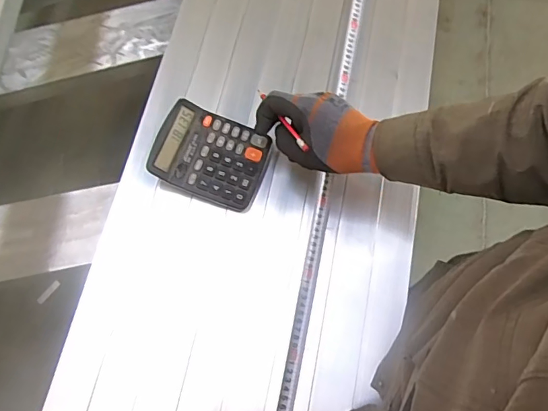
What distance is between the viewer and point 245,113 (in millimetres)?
652

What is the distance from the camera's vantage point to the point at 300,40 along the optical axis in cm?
70.2

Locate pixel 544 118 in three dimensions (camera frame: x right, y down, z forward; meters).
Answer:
(0.234, -0.075, 0.390)

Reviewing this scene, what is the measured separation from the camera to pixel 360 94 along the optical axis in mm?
672

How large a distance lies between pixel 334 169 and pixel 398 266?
19.8 cm

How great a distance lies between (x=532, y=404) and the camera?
0.602 ft

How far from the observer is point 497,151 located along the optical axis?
421 mm

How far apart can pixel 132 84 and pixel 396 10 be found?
863 mm

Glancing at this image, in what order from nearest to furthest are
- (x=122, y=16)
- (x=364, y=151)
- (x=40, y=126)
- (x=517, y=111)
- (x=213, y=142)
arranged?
(x=517, y=111) → (x=364, y=151) → (x=213, y=142) → (x=122, y=16) → (x=40, y=126)

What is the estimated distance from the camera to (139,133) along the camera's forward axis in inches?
26.88

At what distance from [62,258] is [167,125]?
0.387 meters

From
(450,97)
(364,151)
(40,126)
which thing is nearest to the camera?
(364,151)

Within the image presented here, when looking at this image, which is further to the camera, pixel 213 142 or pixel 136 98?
pixel 136 98

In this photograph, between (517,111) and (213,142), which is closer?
(517,111)

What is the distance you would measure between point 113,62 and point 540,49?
142.8 centimetres

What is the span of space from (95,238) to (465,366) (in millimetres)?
714

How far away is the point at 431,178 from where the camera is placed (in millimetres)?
478

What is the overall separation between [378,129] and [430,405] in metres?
0.308

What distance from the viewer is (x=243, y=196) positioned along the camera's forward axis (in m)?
0.596

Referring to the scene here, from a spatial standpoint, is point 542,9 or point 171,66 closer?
point 171,66

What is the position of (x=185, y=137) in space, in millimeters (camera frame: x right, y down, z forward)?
(-119, -92, 607)

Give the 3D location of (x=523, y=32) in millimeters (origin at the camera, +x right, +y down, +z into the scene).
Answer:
(876, -607, 1583)

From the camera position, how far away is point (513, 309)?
27.8cm
